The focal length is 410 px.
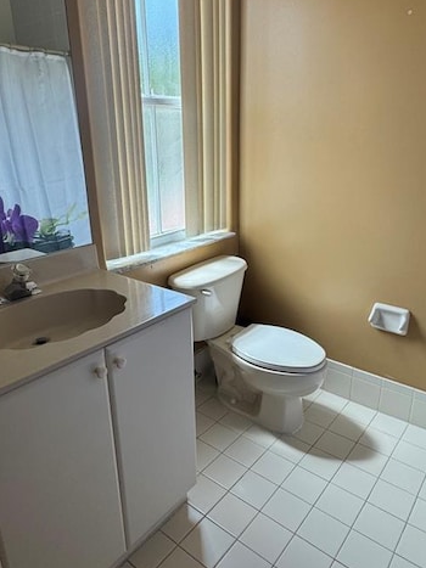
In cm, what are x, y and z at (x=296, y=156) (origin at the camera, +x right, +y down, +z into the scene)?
(41, -65, 204)

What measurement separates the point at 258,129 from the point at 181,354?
135 cm

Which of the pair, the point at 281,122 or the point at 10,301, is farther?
the point at 281,122

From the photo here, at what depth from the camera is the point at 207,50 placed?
6.45 ft

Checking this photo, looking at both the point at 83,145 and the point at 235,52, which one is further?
the point at 235,52

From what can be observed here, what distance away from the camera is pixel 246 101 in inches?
83.8

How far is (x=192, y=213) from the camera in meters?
2.16

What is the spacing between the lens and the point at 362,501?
5.32 ft

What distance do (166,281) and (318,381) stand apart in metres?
0.84

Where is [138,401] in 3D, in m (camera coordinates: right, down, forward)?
(-0.23, 0.35, 1.23)

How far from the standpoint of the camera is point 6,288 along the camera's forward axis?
1329mm

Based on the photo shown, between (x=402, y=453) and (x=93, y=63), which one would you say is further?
(x=402, y=453)

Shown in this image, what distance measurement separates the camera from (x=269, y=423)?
6.51 feet

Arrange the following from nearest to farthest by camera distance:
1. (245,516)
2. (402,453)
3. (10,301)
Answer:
(10,301) → (245,516) → (402,453)

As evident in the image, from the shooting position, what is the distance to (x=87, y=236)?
1.61 m

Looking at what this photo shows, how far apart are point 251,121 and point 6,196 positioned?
132 cm

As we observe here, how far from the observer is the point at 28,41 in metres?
1.31

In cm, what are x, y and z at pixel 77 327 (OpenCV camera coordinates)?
(-47, 15, 140)

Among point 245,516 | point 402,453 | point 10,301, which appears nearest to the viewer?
point 10,301

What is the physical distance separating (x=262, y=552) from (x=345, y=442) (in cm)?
70

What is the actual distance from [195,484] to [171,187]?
1.34 meters

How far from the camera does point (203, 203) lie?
2.19 metres

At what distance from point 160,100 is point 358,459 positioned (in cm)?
185
